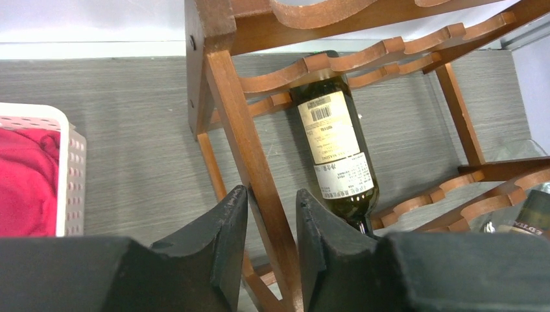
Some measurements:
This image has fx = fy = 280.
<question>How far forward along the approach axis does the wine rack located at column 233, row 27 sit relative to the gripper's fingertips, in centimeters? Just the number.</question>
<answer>4.3</answer>
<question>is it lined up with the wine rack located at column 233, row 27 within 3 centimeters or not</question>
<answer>No.</answer>
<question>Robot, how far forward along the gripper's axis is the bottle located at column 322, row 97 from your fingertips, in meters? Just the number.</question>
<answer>0.188</answer>
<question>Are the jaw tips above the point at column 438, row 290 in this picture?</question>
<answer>Yes.</answer>
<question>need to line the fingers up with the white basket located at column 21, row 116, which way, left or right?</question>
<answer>left</answer>
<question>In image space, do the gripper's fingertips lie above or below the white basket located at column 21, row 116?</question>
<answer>Below.</answer>
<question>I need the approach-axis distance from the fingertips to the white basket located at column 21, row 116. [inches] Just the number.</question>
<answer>4.2</answer>
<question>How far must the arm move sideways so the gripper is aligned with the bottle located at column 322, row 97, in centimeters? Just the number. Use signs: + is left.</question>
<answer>-5.9</answer>
